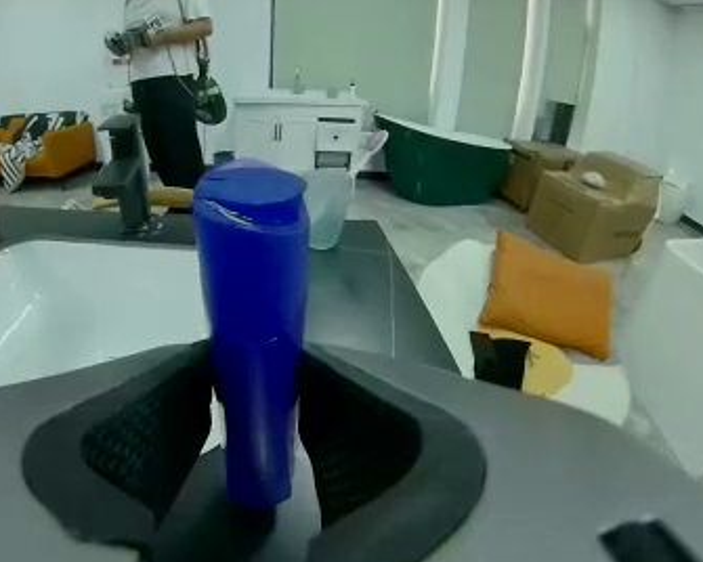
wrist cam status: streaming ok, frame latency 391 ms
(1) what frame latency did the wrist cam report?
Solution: 391 ms
(2) what is distance of pixel column 254, row 137 to the camera
Answer in metres.
Solution: 2.07 m
(3) The upright blue plastic bottle at column 254, row 292 or pixel column 290, row 45, farther from camera?
Solution: pixel column 290, row 45
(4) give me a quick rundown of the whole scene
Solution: The gripper is holding a blue bottle-like object over a dark countertop next to a white sink with a black faucet. Behind it is a bright room with a dark green bathtub, a white cabinet, cardboard boxes and a white seat with an orange cushion. A person in a white top and black pants stands at the back left, head out of frame.
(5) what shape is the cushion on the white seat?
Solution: roughly square
